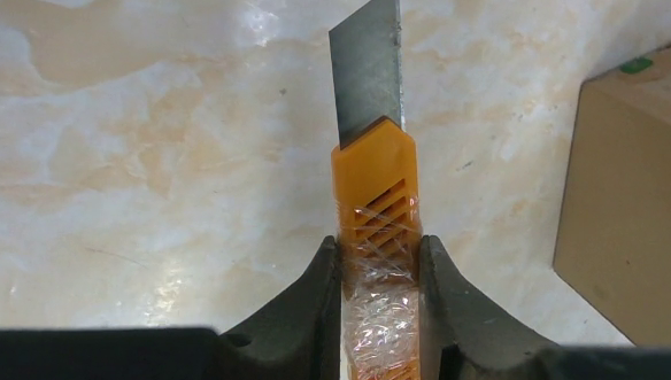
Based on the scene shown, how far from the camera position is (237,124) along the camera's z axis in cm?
19.5

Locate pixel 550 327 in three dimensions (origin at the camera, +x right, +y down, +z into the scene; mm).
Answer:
(210, 135, 466)

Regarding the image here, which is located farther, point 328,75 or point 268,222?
point 268,222

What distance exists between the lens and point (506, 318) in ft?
0.276

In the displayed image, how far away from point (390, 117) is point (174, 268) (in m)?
0.133

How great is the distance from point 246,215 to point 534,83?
16.5 centimetres

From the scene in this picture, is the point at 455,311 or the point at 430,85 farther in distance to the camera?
the point at 430,85

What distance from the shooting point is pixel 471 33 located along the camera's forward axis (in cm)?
22.0

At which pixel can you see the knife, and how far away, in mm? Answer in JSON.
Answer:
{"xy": [375, 187], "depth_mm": 131}

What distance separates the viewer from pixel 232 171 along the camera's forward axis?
20.5 centimetres

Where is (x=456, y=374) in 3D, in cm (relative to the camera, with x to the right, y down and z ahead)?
(1.7, 2.7, 7.0)

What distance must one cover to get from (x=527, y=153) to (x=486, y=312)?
0.228m

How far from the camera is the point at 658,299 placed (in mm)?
286

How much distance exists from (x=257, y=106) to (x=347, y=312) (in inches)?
3.51

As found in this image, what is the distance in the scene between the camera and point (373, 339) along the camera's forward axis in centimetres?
15.0

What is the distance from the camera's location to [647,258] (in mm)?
283

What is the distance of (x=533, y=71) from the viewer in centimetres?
25.2

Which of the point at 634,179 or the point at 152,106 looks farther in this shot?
the point at 634,179
